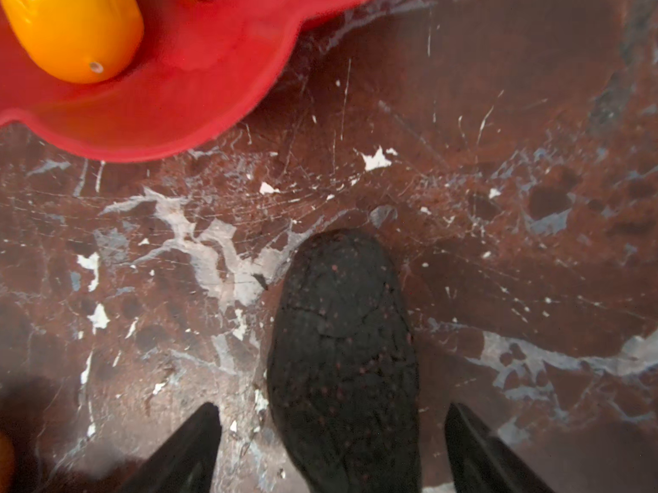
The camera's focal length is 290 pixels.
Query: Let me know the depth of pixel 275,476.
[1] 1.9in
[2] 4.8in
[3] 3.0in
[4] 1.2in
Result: 2
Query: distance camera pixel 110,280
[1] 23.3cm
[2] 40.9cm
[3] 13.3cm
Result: 3
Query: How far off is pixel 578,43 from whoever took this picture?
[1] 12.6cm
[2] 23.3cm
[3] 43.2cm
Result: 1
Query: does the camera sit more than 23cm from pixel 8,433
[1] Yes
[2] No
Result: 2
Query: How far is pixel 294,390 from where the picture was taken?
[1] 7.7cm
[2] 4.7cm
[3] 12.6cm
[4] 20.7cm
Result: 1
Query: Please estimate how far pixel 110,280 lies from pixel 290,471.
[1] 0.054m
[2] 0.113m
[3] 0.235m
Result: 2
